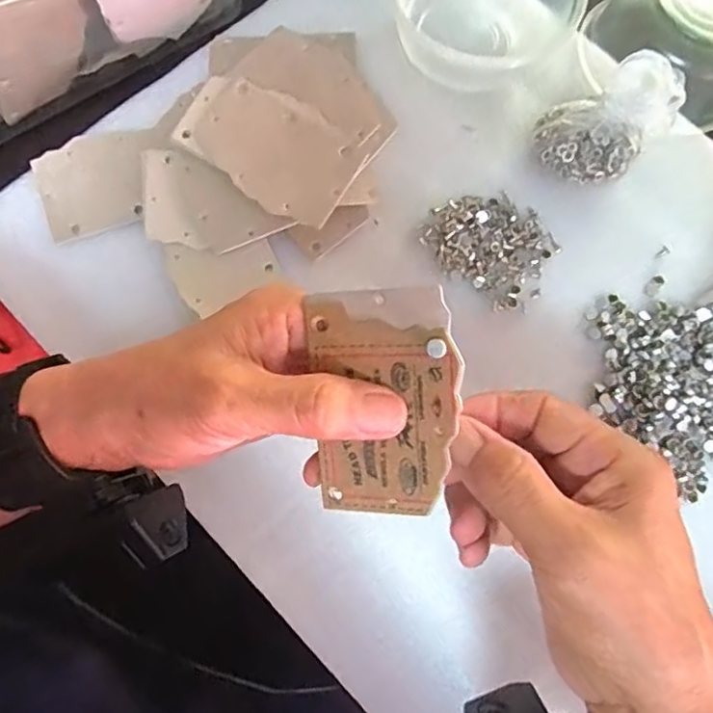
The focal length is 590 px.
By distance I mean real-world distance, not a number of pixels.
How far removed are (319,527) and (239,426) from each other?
11.8cm

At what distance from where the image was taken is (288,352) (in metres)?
0.23

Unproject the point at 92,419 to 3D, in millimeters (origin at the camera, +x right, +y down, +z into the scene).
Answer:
(-98, 23, 221)

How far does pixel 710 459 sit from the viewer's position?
0.31 metres

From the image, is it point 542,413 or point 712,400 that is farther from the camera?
point 712,400

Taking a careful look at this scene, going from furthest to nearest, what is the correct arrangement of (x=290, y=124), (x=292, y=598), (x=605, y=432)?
(x=290, y=124), (x=292, y=598), (x=605, y=432)

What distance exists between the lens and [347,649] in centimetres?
28.7

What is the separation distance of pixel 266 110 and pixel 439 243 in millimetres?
120

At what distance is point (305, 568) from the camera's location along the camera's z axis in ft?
0.97

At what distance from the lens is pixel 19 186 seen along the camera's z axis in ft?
1.11

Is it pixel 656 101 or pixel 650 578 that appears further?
pixel 656 101

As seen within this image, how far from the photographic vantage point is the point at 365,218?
34.1cm

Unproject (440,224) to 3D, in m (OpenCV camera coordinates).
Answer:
(0.048, -0.075, 0.341)

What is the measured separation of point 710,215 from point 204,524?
13.34 inches

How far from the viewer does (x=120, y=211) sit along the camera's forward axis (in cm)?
33.6

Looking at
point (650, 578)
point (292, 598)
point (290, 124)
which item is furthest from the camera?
point (290, 124)

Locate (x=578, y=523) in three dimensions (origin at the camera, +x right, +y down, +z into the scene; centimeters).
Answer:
(7.3, 5.5, 19.5)

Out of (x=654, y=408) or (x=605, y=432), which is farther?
(x=654, y=408)

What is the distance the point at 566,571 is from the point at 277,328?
0.13 metres

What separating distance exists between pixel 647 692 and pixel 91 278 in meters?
0.32

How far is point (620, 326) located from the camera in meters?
0.33

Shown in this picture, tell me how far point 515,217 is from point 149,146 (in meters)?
0.21

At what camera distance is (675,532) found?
0.20m
